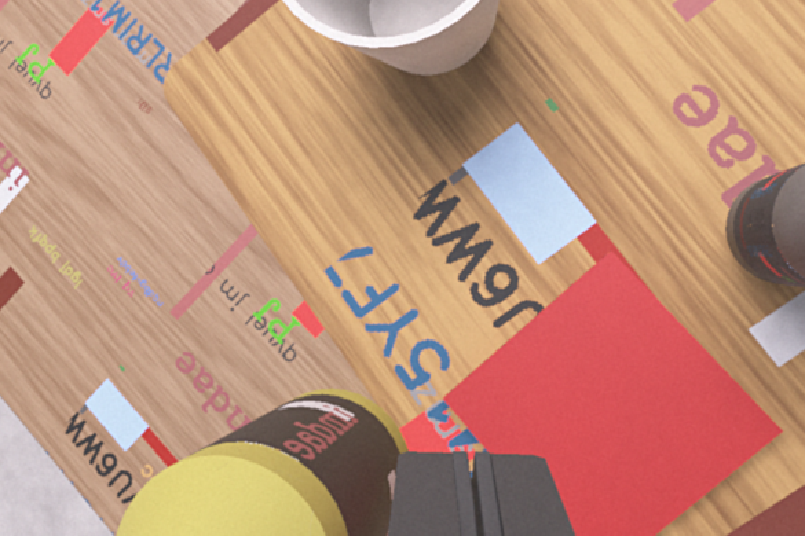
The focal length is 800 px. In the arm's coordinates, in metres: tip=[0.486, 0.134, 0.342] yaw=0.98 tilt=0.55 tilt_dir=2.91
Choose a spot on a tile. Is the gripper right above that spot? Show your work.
Tile: at (614, 406)
Spot straight below the gripper: (531, 312)
Offset right in the picture: about 0.033 m
Offset up in the picture: about -0.035 m
Picture right, in the arm's axes = (cos(yaw), sin(yaw)) = (cos(0.98), sin(0.98)) = (0.557, 0.830)
Picture up, in the arm's axes = (-sin(yaw), cos(yaw)) = (-0.830, 0.557)
Move = offset right * picture right + offset up * picture up = 0.033 * (0.557, 0.830) + (-0.035) * (-0.830, 0.557) = (0.047, 0.008) m
Target = tip + move = (0.486, 0.134) + (0.047, 0.008) = (0.533, 0.142) m
Length of the move = sqrt(0.047^2 + 0.008^2) = 0.048 m
Lined up (within 0.02 m)? 0.048 >= 0.02, so no
